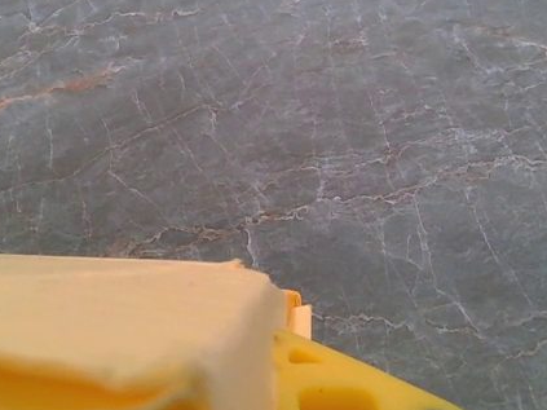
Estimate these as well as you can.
closest to cam between point [221, 71] and point [442, 208]?

Point [442, 208].

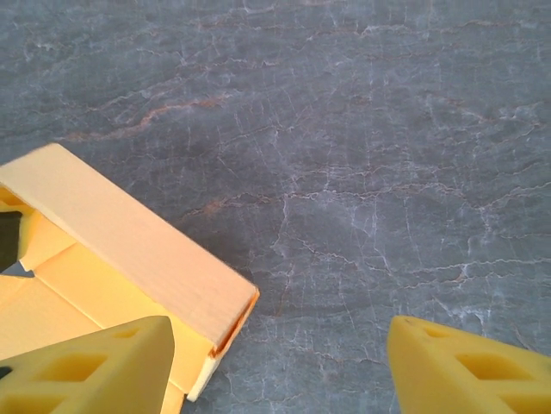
closest to cam between point [22, 295] and point [211, 103]?

Point [22, 295].

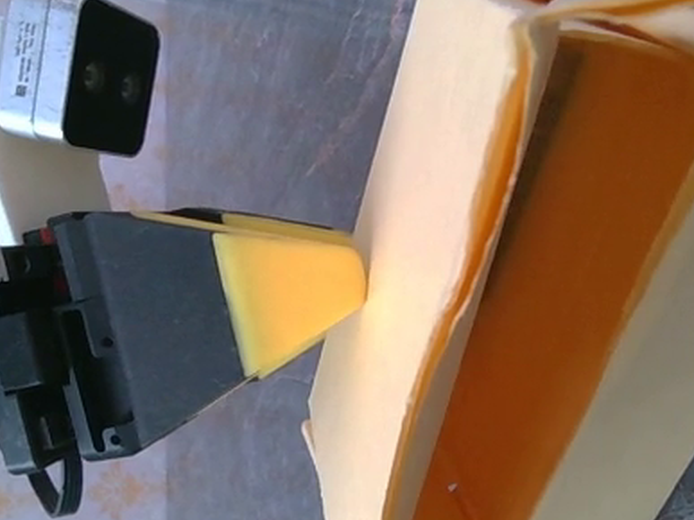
closest to cam between point [633, 131] and point [411, 452]?

Point [411, 452].

